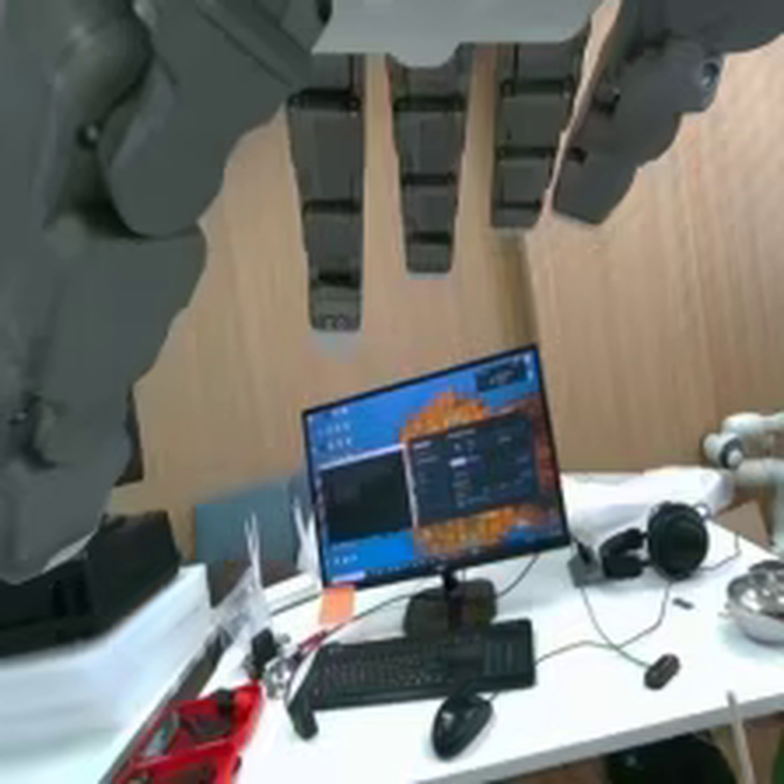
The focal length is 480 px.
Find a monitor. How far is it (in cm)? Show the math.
Pixel: (456, 470)
Edge pixels: (314, 490), (556, 448)
Size in pixels = √((556 − 314)² + (490 − 448)²) = 246 px
Actual size ≈ 54.7 cm
Depth = focal length × actual size ÷ size in pixels = 480 × 54.7 ÷ 246 = 106.7 cm
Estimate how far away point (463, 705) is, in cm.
73.4
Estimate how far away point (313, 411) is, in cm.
114.2
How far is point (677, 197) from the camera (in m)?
2.49
